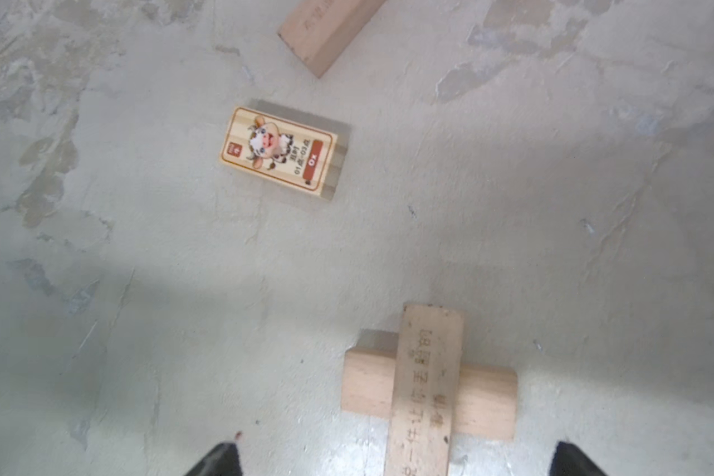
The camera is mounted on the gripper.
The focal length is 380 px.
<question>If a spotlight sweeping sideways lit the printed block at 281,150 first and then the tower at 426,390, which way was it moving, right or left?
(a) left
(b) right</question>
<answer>b</answer>
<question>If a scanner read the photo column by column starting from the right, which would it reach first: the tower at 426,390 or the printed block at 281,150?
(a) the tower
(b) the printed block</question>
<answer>a</answer>
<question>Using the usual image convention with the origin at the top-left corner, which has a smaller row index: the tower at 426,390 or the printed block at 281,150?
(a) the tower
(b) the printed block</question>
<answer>b</answer>
